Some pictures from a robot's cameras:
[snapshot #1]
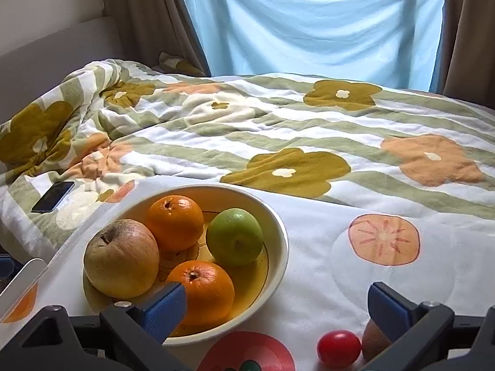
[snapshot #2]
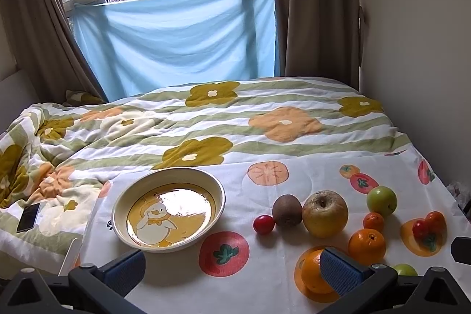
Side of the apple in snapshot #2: right.
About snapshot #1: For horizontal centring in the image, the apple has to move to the right.
